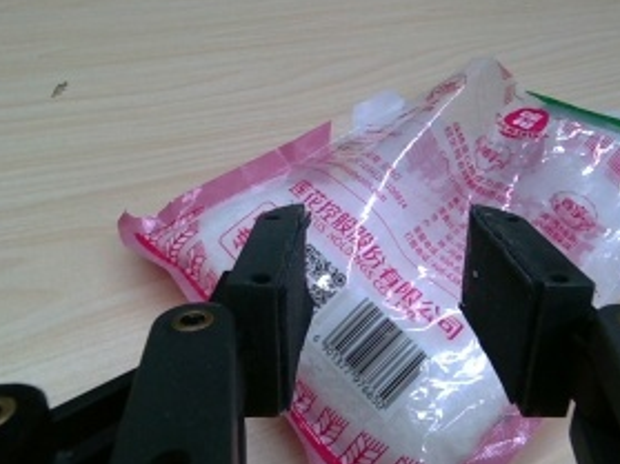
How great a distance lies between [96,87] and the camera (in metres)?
0.286

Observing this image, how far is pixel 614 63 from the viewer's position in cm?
34.8

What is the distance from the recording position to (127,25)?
0.339 metres

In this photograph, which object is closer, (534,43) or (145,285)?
(145,285)

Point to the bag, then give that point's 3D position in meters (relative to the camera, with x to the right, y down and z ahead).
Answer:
[407, 314], at (0.032, 0.027, 0.154)

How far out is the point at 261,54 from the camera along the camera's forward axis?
323 millimetres

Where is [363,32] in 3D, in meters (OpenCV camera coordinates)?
(0.040, -0.146, 0.355)

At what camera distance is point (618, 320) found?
0.224ft

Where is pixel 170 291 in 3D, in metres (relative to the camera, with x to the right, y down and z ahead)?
(-0.054, 0.024, 0.194)

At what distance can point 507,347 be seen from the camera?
0.085 meters

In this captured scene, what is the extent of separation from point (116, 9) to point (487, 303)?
35.3 centimetres

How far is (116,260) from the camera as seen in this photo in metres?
0.203

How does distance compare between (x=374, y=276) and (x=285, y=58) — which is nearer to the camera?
(x=374, y=276)

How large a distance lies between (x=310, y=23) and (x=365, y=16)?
47mm

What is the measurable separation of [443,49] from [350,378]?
279mm

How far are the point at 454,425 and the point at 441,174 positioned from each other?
9.6 cm

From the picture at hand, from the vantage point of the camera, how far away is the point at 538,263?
0.263 feet

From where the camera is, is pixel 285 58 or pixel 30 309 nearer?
pixel 30 309
